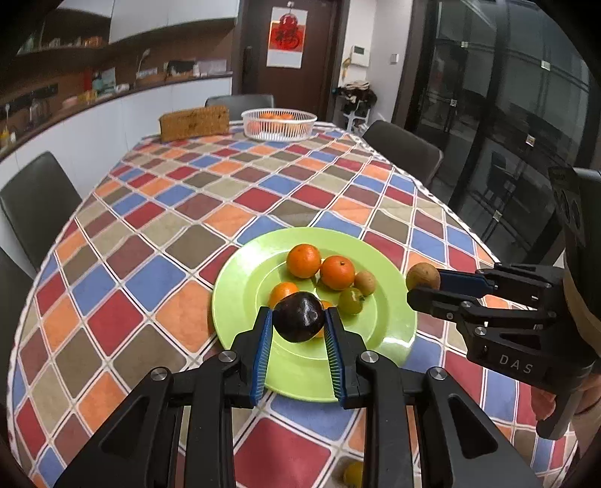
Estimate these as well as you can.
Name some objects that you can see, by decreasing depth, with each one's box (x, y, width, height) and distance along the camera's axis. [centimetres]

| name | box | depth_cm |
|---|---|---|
| black chair | [205, 94, 70, 27] | 94.8 |
| white plastic basket | [242, 108, 75, 34] | 67.8 |
| brown wicker basket | [159, 105, 70, 37] | 64.9 |
| black chair | [363, 120, 80, 66] | 61.2 |
| yellow-green small fruit | [354, 271, 23, 25] | 25.0 |
| yellow-green small fruit | [337, 287, 28, 28] | 22.8 |
| green plate | [212, 227, 204, 175] | 22.6 |
| orange tangerine | [268, 282, 31, 27] | 22.2 |

